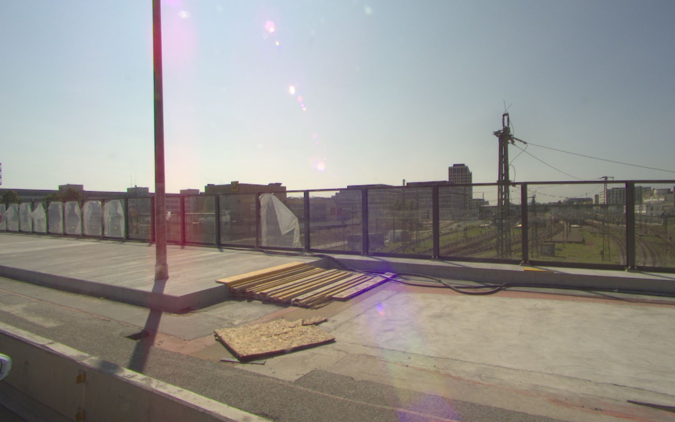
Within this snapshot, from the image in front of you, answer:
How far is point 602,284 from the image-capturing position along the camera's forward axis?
23.8ft

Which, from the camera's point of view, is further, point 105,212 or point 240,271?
point 105,212

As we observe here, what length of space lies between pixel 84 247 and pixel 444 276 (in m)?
12.9

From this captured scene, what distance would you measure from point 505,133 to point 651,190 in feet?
38.0

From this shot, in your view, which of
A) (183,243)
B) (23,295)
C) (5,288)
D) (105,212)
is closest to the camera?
(23,295)

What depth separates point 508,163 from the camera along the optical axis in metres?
18.9

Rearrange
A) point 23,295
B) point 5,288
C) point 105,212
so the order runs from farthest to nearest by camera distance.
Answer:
point 105,212, point 5,288, point 23,295

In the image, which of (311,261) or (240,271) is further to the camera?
(311,261)

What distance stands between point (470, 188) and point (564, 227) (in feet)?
7.05

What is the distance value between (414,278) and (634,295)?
4.08 meters

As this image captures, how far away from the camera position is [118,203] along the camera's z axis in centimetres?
1734

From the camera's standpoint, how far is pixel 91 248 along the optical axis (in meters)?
13.7

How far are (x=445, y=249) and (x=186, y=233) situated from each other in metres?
10.1

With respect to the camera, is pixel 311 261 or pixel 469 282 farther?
pixel 311 261

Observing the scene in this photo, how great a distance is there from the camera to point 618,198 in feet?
25.4

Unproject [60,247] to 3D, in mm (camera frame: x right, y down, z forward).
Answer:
(-10293, 1295, 14212)

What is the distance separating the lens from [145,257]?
434 inches

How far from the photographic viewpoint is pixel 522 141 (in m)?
19.3

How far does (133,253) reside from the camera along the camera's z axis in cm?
1194

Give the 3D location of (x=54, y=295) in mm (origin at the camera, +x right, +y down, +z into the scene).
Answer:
(-5649, 1612, 7617)

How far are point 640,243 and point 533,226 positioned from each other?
6.60 feet

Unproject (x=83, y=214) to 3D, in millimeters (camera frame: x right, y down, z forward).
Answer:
(-12638, 161, 18973)

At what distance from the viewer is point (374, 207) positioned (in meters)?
10.4
